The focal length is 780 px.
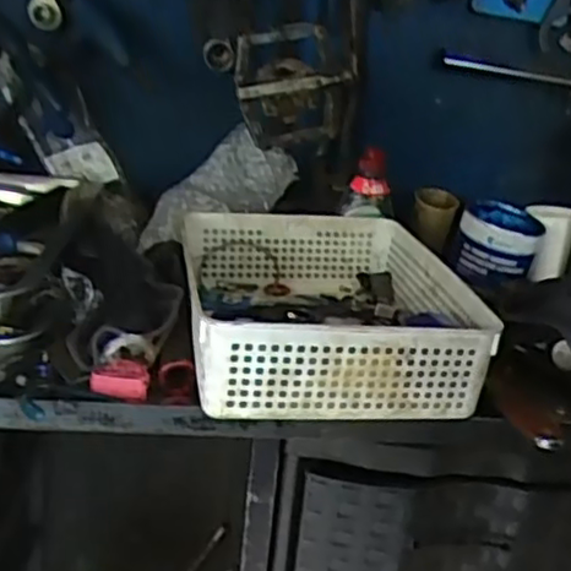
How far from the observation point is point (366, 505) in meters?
0.674

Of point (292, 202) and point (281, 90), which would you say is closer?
point (281, 90)

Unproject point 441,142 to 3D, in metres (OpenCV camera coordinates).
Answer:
(0.208, -0.190, 1.029)

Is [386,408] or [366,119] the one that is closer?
[386,408]

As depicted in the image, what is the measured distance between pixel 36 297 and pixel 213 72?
39.4cm

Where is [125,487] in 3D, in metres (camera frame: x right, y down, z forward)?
(-0.261, 0.330, 1.275)

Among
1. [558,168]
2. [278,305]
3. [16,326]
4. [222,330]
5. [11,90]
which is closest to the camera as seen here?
[222,330]

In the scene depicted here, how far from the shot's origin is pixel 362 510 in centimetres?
67.6

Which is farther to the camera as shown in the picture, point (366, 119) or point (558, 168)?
point (558, 168)

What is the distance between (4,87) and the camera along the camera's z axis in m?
0.922

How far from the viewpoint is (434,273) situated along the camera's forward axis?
76.3cm

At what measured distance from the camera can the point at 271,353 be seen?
57.9 centimetres

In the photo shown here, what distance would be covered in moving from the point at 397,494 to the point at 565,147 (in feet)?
1.934

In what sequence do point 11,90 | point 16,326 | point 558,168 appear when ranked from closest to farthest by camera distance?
point 16,326 → point 11,90 → point 558,168

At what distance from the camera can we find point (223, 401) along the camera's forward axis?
0.592 m

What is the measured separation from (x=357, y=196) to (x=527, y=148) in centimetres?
29.5

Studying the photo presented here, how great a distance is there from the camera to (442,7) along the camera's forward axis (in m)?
0.882

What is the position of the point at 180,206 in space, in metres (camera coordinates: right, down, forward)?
(-0.113, -0.086, 0.858)

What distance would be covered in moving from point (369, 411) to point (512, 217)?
0.471 meters

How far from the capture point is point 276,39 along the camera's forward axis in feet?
2.256

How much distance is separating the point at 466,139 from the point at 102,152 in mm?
466

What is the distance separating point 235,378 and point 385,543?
0.232m

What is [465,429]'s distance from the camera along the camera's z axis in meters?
0.642
